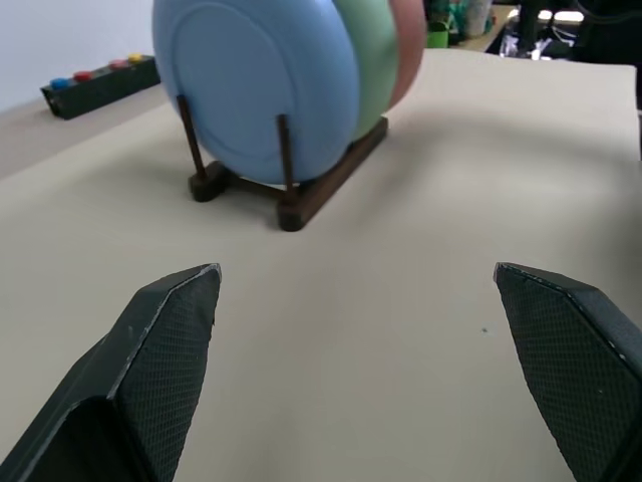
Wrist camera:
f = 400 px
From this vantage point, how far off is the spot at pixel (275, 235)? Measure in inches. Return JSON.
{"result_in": 12.6}

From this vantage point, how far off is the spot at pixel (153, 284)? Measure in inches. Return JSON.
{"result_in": 3.1}

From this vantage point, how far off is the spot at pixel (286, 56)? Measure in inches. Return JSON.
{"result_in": 9.8}

